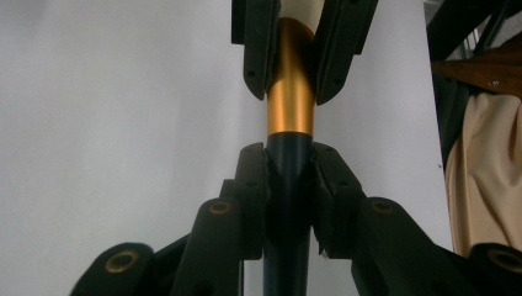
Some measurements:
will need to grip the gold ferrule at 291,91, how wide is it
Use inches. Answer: My estimate is 0.5in.
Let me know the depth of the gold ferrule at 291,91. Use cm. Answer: Somewhere near 8.7cm.
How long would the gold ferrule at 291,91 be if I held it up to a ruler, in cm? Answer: Maybe 3.9cm.
